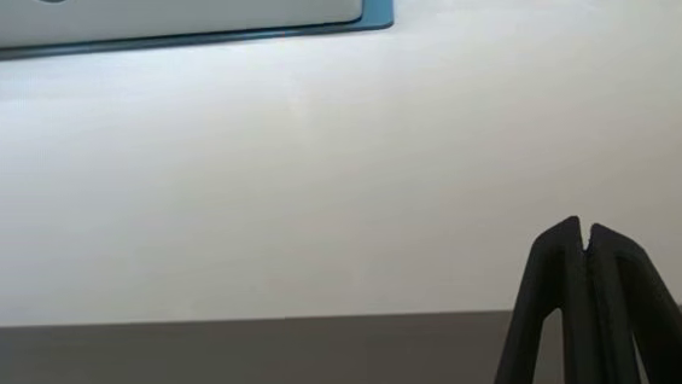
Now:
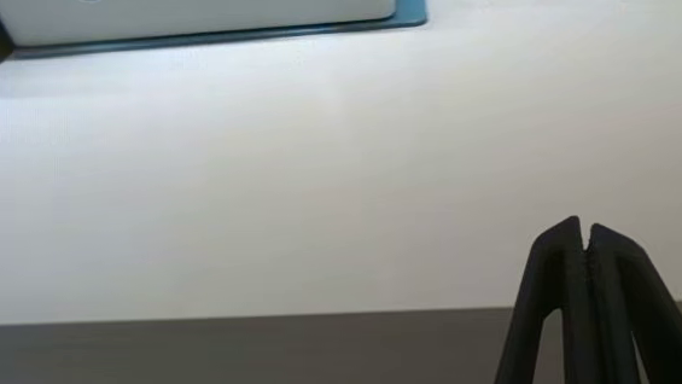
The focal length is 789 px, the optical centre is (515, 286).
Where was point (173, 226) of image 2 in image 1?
[124, 230]
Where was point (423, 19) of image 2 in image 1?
[390, 22]
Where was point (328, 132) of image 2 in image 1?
[286, 135]
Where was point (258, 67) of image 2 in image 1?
[221, 69]
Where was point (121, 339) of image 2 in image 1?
[66, 344]
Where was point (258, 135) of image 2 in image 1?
[216, 139]
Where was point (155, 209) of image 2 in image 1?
[107, 213]
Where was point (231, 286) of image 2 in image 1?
[177, 291]
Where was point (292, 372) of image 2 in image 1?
[240, 377]
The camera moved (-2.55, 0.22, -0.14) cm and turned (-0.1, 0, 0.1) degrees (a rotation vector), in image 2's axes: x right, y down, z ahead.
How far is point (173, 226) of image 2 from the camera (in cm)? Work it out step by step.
Same point in image 1: (124, 230)
Lens distortion: small
With the camera's turn undone = (124, 230) rotated by (0.1, 0, -0.1) degrees = (124, 229)
Disparity in x = 124 - 173 = -49 px
Pixels from centre = 124 - 515 = -391 px
Depth = (focal length * move right - pixels from centre * move ahead) / disparity = (789 * (-2.55) - (-391) * (-0.14)) / (-49) = (-2011.95 - 54.74) / (-49) = -2066.69 / (-49) = 42.2 cm
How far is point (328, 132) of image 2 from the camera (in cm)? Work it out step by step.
Same point in image 1: (286, 135)
Lens distortion: small
With the camera's turn undone = (286, 135) rotated by (0.1, 0, -0.1) degrees = (286, 134)
Disparity in x = 286 - 328 = -42 px
Pixels from centre = 286 - 515 = -229 px
Depth = (focal length * move right - pixels from centre * move ahead) / disparity = (789 * (-2.55) - (-229) * (-0.14)) / (-42) = (-2011.95 - 32.06) / (-42) = -2044.01 / (-42) = 48.7 cm
